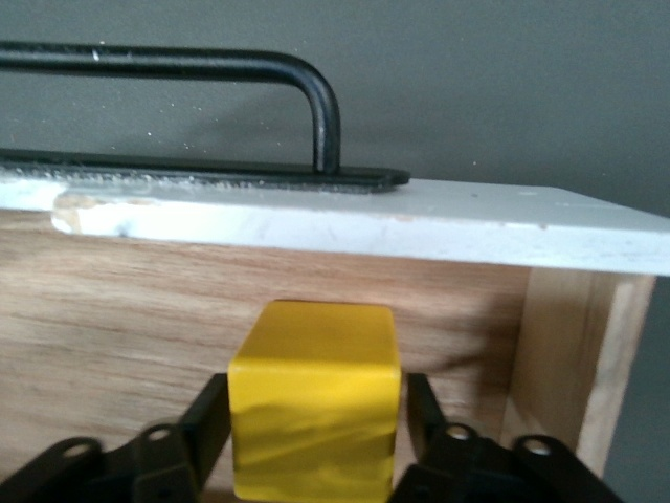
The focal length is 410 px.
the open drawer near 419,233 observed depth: 81 millimeters
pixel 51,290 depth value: 162 millimeters
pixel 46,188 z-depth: 99 millimeters
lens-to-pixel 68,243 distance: 156 millimeters
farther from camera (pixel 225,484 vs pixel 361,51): pixel 361,51
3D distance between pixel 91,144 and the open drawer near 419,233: 266 millimeters
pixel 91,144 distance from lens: 266 millimeters
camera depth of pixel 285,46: 242 millimeters
